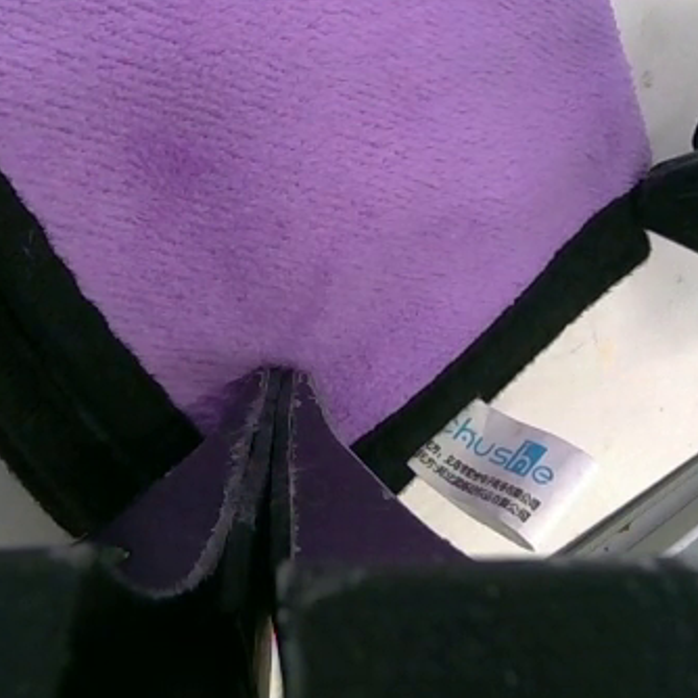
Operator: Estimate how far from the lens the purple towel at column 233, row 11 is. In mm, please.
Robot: Around 127 mm
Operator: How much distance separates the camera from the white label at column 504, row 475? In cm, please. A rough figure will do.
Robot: Around 15 cm
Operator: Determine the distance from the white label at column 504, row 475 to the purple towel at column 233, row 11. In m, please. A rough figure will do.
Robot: Around 0.09 m
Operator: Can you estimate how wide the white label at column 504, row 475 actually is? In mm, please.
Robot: Around 20 mm
